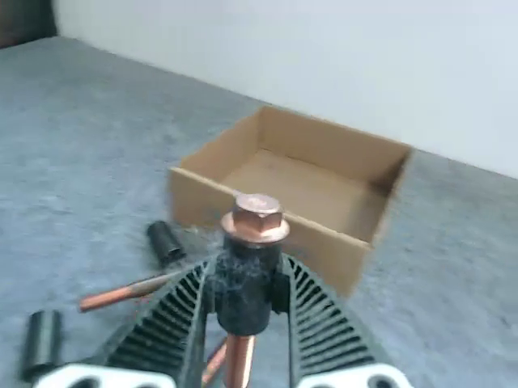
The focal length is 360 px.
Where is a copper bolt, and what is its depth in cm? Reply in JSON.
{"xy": [256, 221], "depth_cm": 10.2}
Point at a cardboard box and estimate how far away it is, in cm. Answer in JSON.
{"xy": [333, 174], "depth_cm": 36.9}
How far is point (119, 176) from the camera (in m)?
0.340
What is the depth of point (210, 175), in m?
0.319
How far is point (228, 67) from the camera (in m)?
0.515
